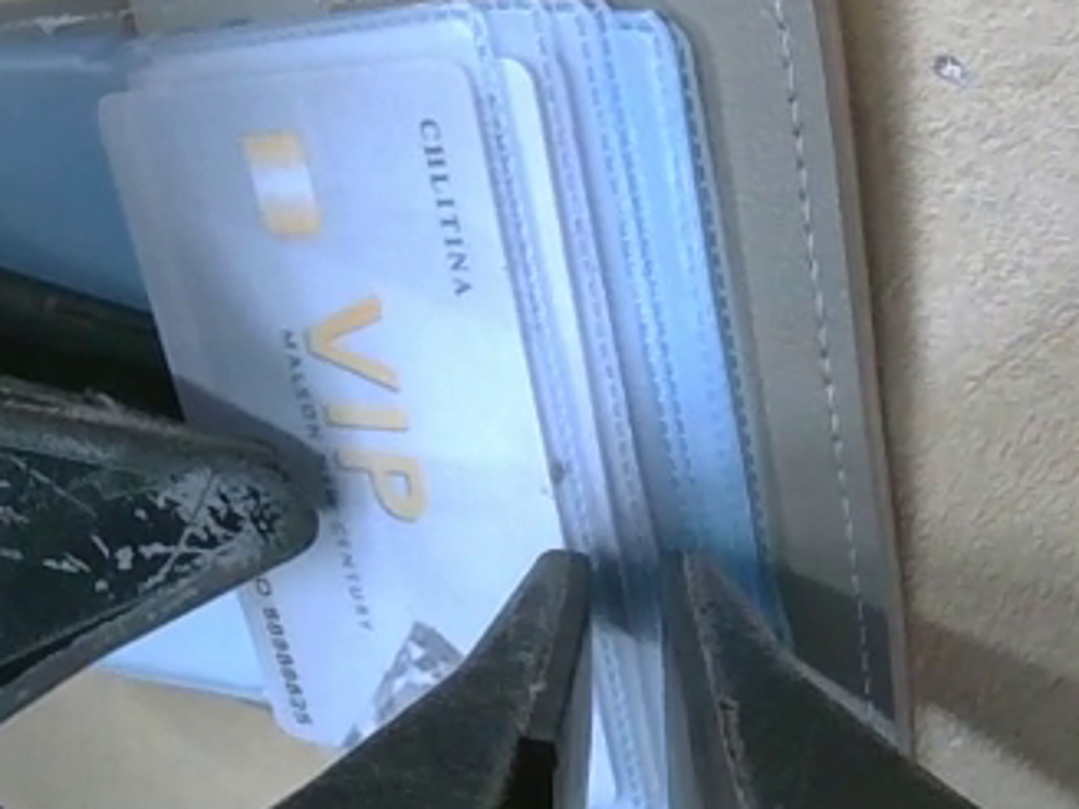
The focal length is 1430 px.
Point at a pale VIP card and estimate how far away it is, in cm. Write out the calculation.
Position in the image: (301, 166)
Edges: (270, 48), (439, 636)
Size in pixels = √((439 − 270)² + (636 − 48)²) = 612 px
True size ≈ 6.8 cm
Distance from the camera = focal length × true size ÷ size in pixels = 1430 × 6.8 ÷ 612 = 15.9 cm
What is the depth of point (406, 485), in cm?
15.9
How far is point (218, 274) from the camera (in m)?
0.160
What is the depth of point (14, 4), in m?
0.200
